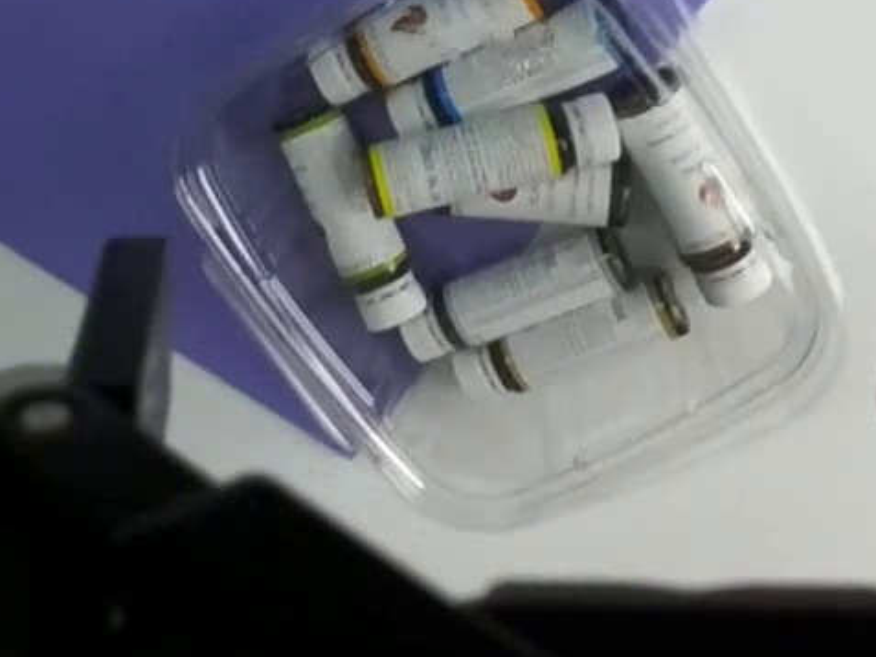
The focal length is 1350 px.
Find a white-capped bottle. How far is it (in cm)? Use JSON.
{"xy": [511, 147], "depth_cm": 41.7}
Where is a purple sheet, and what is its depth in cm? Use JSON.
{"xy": [6, 37], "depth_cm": 48.0}
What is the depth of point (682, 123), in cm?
41.4
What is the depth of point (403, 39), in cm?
42.2
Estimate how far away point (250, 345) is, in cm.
50.5
